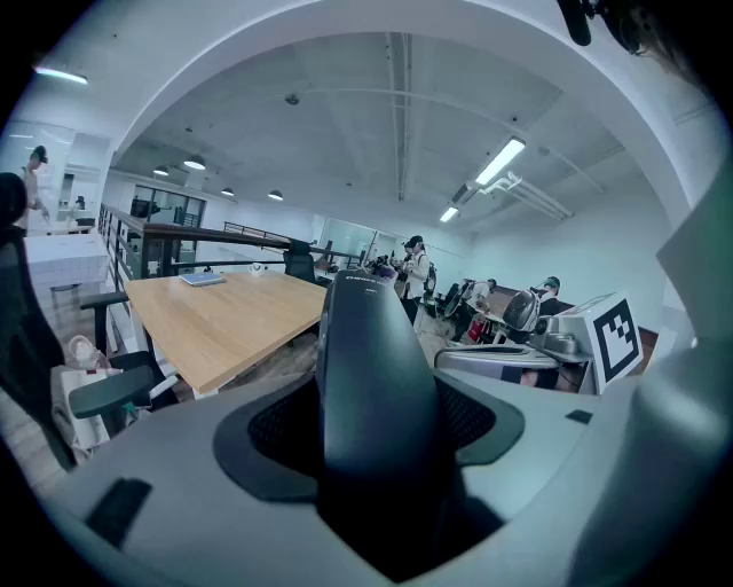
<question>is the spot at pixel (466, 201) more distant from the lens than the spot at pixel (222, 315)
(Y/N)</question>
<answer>Y</answer>
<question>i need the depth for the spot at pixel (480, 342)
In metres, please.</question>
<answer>3.6 m</answer>
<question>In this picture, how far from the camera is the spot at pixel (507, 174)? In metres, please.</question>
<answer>1.9 m</answer>
